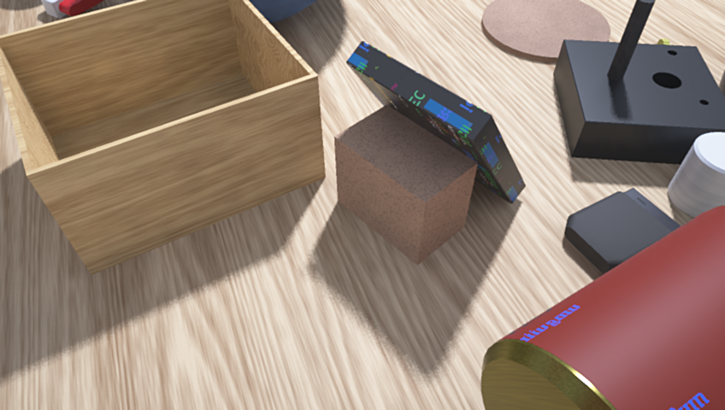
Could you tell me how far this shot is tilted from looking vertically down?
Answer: 42°
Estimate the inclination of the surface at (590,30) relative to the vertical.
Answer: 90°
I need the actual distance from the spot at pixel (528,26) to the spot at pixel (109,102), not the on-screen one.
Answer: 27 centimeters
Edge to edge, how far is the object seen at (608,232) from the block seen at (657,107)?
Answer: 3 centimeters
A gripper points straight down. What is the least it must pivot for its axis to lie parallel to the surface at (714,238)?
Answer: 55°
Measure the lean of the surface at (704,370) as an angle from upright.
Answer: 81°
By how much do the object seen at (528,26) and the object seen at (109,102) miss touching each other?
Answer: 16 centimeters
